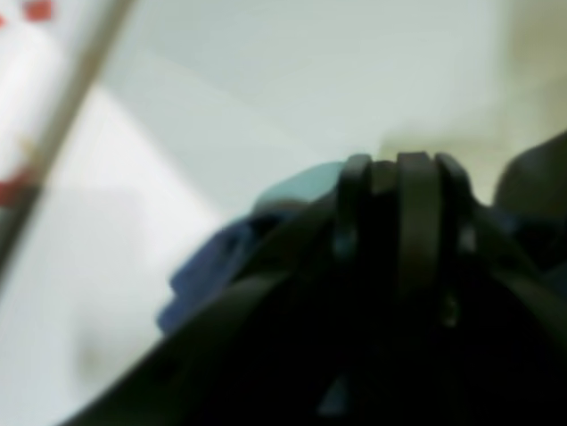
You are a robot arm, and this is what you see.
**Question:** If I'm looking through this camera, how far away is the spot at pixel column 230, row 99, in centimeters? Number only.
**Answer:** 12.8

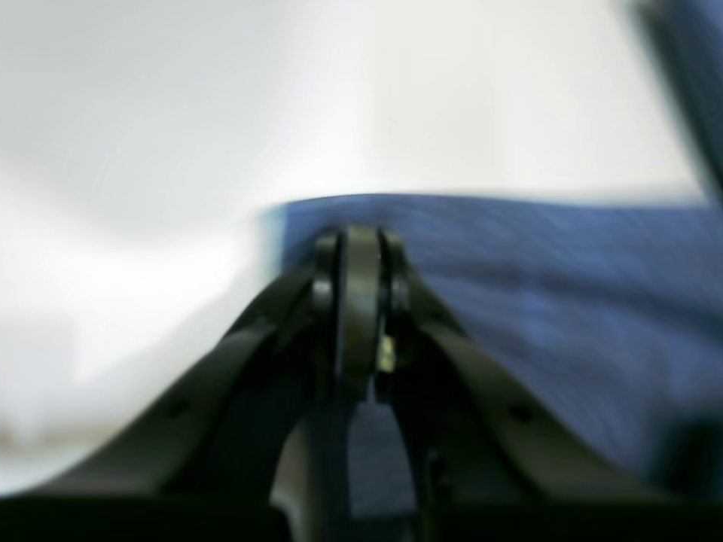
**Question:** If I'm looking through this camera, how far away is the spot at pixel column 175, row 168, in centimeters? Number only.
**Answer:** 12.1

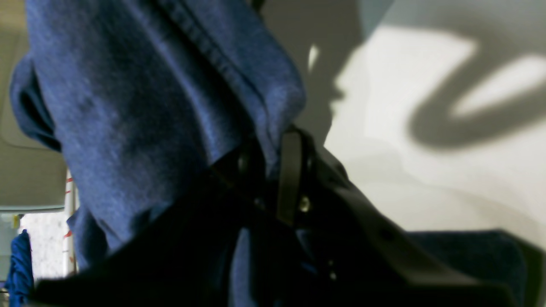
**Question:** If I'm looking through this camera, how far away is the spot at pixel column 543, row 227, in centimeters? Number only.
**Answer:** 7.5

